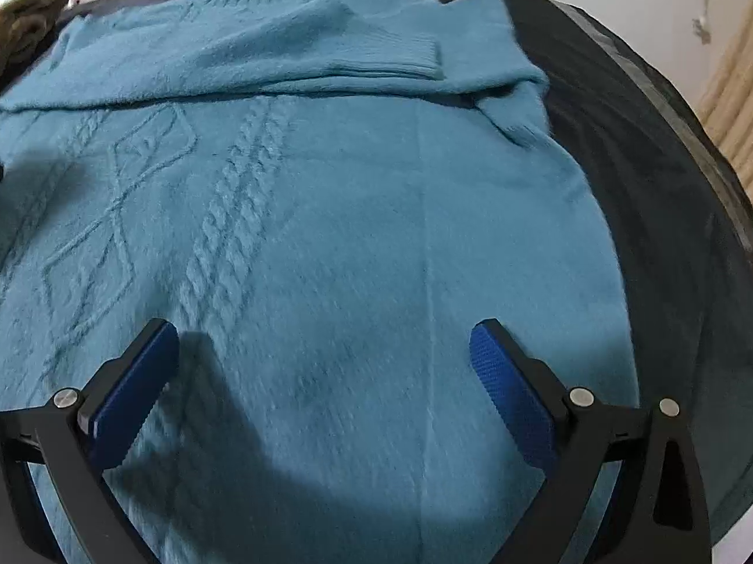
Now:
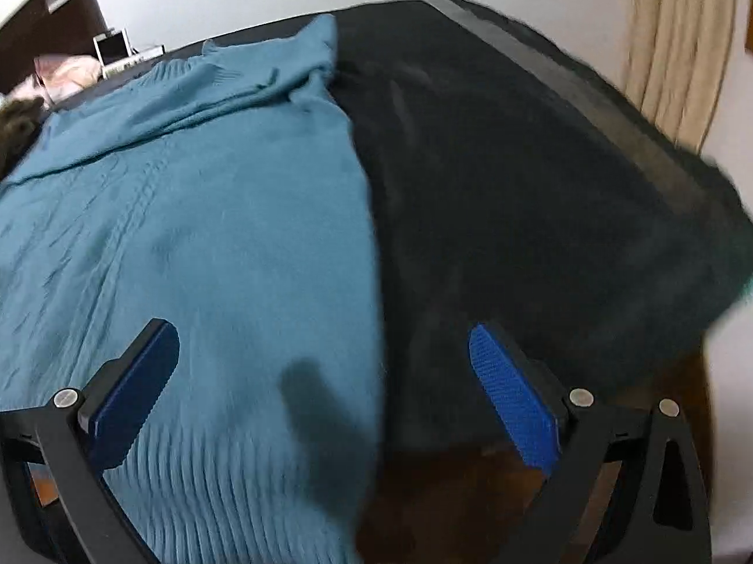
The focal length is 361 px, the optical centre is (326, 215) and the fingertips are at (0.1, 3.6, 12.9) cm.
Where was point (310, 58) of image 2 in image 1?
[500, 53]
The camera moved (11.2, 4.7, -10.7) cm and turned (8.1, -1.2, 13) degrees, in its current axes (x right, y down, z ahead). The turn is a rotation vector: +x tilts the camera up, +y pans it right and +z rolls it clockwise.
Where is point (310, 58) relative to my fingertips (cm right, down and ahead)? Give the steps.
Same point in image 1: (500, 53)
Lens distortion: too large to triangulate
Depth ≈ 32.2 cm
Right of the camera ≈ -1.6 cm
Down from the camera ≈ -15.1 cm
From the fingertips = (right, down, depth) − fingertips = (-1.6, -15.1, 32.2) − (0.1, 3.6, 12.9) = (-1.7, -18.7, 19.3) cm
Between the fingers? no
